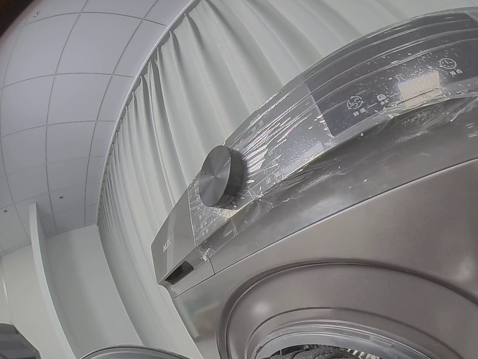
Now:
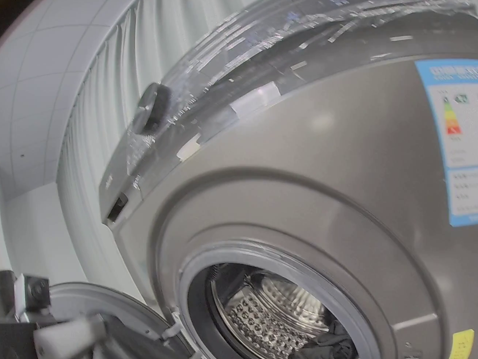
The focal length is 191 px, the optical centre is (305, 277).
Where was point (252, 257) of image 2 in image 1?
[354, 344]
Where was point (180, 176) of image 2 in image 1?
[265, 258]
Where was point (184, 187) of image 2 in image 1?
[272, 270]
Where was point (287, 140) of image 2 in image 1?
[408, 236]
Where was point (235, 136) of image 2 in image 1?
[342, 225]
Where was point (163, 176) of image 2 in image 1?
[242, 255]
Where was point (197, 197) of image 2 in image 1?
[285, 279]
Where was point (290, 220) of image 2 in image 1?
[400, 310]
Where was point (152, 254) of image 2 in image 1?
[222, 325]
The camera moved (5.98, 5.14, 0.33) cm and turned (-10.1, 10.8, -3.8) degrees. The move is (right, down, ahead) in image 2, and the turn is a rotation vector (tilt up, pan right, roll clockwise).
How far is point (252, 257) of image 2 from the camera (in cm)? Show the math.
In image 1: (354, 344)
Lens distortion: small
Corrected for the turn = (354, 344) rotated by (10.1, -10.8, 3.8) degrees = (312, 308)
Parallax in x = 312 − 252 = 60 px
Pixels from centre = 312 − 305 = 7 px
Depth = (focal length × move right − pixels from centre × move ahead) / parallax = (191 × 5.98 − 7 × 0.33) / 60 = (1142.18 − 2.31) / 60 = 1139.87 / 60 = 19.0 cm
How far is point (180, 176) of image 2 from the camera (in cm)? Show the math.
In image 1: (265, 258)
Lens distortion: too large to triangulate
Depth by eye ≈ 15.8 cm
